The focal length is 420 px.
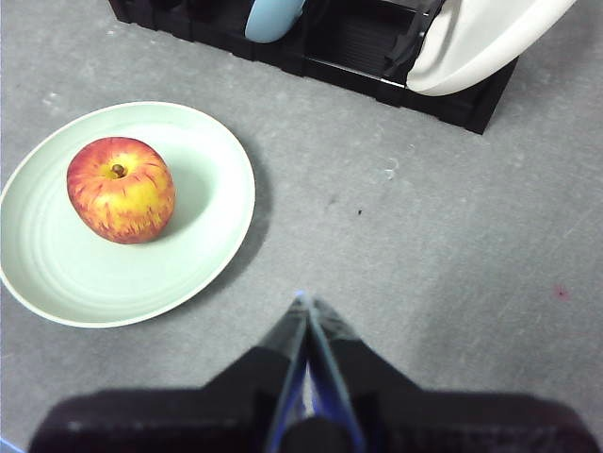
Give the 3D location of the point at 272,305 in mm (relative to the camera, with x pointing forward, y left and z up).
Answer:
(316, 27, -60)

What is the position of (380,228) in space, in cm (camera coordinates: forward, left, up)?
(34.2, -5.7, -0.3)

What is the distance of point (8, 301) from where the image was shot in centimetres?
32.0

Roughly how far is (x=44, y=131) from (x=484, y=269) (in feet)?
1.323

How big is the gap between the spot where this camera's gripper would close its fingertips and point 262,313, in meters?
0.187

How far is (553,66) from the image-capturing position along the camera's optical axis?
0.416 meters

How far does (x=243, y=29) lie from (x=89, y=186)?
0.259 m

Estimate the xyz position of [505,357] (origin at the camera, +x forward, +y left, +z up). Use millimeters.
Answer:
(294, -135, -91)

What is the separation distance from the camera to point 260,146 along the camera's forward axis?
383 millimetres

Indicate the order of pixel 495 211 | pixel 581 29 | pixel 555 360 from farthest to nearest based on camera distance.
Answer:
pixel 581 29, pixel 495 211, pixel 555 360

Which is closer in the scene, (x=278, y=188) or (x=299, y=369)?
(x=299, y=369)

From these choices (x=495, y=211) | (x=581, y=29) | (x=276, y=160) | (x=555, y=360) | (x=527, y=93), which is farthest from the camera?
(x=581, y=29)

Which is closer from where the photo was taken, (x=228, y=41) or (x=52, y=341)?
(x=52, y=341)

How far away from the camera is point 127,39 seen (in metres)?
0.450

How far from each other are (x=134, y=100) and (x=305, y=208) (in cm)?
20.5

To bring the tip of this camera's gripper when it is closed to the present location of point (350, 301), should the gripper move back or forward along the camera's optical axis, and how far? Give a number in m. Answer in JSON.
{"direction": "forward", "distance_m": 0.182}

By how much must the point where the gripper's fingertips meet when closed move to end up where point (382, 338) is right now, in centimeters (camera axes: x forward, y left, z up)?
(16.9, -5.2, -5.5)

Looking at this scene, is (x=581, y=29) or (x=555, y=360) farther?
(x=581, y=29)

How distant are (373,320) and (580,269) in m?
0.162

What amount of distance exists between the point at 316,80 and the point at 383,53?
74 millimetres

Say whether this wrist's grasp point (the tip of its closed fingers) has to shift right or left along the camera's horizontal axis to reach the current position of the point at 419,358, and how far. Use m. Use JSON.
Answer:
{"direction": "right", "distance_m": 0.077}

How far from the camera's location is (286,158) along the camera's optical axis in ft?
1.236

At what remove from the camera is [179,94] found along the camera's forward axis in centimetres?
41.4

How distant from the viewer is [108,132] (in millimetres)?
373

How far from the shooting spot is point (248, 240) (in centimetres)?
34.1

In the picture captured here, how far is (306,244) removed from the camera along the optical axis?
338 millimetres

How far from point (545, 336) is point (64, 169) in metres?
0.396
